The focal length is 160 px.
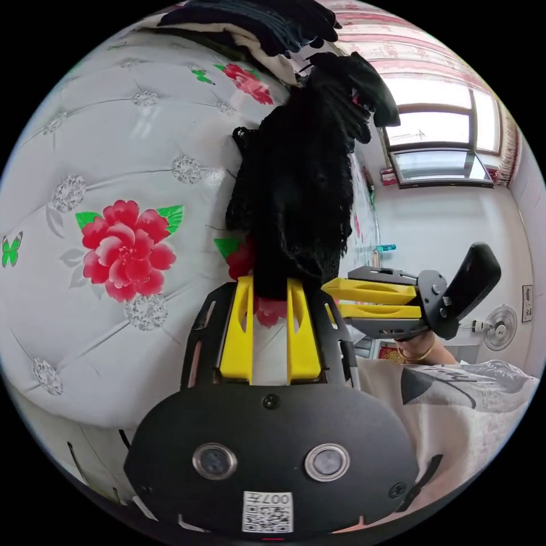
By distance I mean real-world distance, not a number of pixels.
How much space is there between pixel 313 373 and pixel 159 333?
0.376ft

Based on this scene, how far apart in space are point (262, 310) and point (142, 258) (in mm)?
140

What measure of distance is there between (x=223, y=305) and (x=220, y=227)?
96 millimetres

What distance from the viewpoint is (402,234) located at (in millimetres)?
1519

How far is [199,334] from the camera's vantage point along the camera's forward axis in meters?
0.07

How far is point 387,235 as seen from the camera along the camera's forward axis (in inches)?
65.08

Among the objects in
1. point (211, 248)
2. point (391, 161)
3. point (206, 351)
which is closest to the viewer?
point (206, 351)

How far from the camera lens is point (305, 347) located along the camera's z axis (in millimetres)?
72

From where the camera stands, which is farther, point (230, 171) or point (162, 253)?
point (230, 171)

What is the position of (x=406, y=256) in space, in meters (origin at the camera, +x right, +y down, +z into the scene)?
(1.513, -0.250, 1.463)

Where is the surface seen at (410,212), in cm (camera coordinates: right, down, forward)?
(165.9, -79.7, 145.0)

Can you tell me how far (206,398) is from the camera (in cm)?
4.5

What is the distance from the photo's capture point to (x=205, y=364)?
6.2 cm

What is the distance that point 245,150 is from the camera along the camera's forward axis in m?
0.17

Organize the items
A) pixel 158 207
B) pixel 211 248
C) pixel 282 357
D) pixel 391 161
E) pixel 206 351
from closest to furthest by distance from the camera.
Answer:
pixel 206 351, pixel 158 207, pixel 211 248, pixel 282 357, pixel 391 161

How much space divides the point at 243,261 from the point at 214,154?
13.1 centimetres

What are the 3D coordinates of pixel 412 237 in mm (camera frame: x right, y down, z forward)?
(1608, -474, 1428)

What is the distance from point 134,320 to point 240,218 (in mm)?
134

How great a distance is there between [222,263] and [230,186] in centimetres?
8.9

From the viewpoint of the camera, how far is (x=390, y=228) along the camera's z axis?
5.345 feet

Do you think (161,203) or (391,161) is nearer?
(161,203)

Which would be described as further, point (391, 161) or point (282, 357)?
point (391, 161)

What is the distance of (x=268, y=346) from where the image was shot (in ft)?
0.65
